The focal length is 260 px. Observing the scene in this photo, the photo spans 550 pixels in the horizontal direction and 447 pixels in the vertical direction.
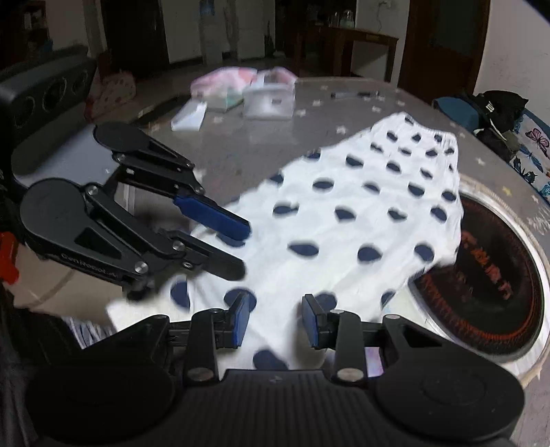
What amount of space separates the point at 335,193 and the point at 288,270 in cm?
11.2

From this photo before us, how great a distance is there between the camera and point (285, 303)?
16.8cm

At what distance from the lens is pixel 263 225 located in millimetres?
210

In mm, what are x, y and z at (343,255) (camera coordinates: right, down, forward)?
(55, 13, 199)

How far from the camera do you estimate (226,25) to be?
3.174 meters

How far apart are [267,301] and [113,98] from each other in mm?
3413

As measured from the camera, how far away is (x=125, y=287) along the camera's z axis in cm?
12.0

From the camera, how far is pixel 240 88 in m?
0.424

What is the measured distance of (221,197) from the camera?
274mm

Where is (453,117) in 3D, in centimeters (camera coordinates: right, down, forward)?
(96.3, -65.3, 101.1)

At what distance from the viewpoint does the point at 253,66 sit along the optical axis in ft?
10.714

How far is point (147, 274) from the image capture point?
12.1 centimetres

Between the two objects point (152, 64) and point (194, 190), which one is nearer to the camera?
point (194, 190)

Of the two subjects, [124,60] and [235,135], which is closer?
[235,135]

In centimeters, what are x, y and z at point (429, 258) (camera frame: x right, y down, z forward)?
(13.9, 1.7, 20.0)

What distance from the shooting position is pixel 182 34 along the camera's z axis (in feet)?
10.283

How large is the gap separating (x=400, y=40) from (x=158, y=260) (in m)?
2.890

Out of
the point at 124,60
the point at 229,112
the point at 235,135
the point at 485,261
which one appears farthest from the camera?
the point at 124,60

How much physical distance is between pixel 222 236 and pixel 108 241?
100mm

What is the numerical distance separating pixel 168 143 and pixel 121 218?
29.3 cm

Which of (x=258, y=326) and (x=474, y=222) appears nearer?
(x=258, y=326)

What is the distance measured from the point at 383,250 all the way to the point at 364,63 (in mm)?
3142

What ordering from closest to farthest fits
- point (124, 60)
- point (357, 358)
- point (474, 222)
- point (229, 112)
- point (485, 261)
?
point (357, 358) → point (485, 261) → point (474, 222) → point (229, 112) → point (124, 60)
